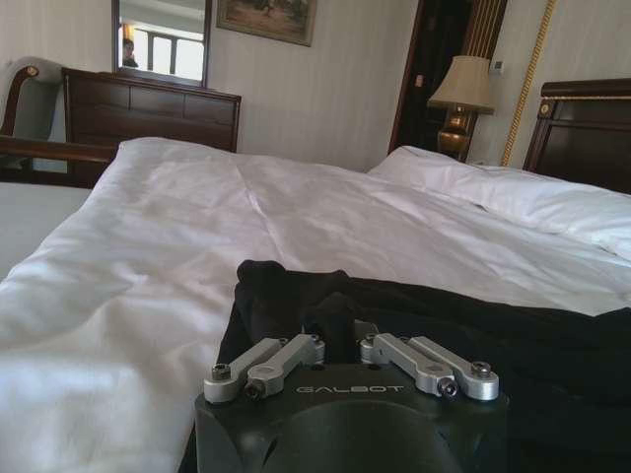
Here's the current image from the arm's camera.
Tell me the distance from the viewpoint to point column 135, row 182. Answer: 84.0 cm
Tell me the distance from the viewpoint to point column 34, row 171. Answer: 289.2 cm
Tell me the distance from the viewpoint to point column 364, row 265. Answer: 56.8 cm
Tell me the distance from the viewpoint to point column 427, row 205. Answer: 99.1 cm
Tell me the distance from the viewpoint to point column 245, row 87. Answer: 331.9 cm
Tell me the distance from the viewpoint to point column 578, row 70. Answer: 206.5 cm
